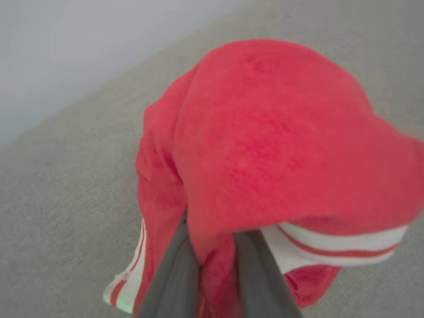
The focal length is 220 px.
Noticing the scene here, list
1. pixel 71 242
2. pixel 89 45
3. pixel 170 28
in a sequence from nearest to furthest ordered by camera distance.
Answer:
pixel 71 242 < pixel 89 45 < pixel 170 28

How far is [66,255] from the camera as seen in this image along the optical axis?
0.736ft

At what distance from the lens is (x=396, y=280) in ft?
0.688

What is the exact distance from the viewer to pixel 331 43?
0.305 metres

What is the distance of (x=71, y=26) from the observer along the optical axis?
33.7 cm

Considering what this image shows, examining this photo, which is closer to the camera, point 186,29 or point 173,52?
point 173,52

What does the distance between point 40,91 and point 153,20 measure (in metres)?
0.243

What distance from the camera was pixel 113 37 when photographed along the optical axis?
15.46 inches

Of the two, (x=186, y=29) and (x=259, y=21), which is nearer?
(x=259, y=21)

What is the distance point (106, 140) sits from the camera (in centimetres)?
27.0

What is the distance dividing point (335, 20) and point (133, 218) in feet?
1.345

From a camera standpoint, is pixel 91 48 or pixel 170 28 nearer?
pixel 91 48

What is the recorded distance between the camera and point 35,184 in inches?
10.17

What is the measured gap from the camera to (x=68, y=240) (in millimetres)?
229

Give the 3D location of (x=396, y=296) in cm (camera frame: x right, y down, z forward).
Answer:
(18.7, 14.0, 20.7)

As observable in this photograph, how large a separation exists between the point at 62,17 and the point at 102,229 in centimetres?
32.3

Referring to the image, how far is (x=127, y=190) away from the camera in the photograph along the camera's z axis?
24.2 cm

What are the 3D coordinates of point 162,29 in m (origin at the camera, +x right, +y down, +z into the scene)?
(-0.103, -0.271, 0.448)

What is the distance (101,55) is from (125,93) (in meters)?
0.172

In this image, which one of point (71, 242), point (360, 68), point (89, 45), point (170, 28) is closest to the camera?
point (71, 242)

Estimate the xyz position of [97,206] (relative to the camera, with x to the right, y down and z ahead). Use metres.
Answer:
(-0.124, 0.051, 0.239)

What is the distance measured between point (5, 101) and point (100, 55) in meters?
0.174

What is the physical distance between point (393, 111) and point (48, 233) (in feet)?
1.420
